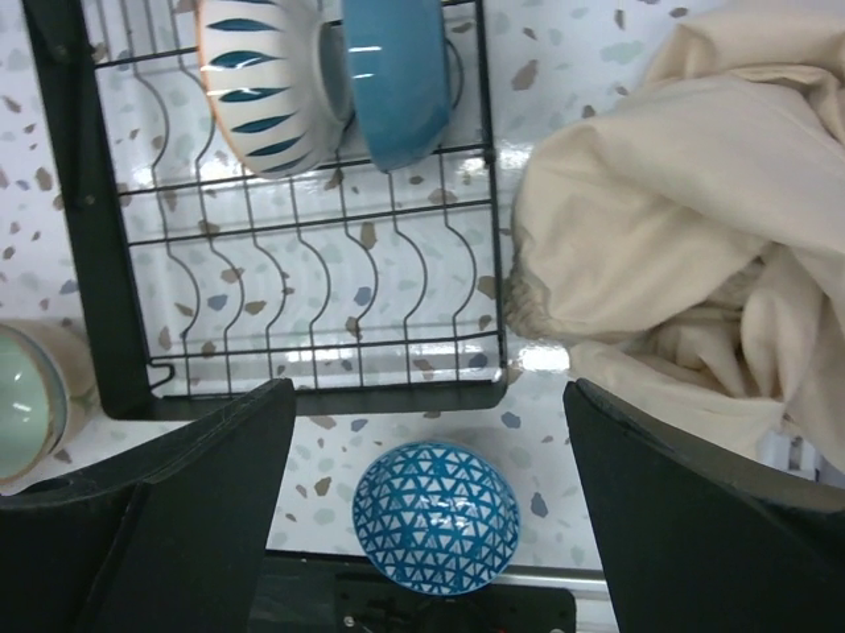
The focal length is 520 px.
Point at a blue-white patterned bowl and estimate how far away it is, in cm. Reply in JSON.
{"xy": [436, 513], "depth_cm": 40.7}
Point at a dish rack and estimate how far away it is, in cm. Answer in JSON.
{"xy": [345, 280], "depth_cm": 39.4}
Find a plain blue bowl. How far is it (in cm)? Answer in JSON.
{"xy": [398, 62], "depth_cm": 25.3}
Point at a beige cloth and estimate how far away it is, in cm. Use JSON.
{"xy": [679, 218], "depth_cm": 28.6}
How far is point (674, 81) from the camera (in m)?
0.31
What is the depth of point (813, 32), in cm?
25.4
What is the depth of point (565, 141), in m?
0.28
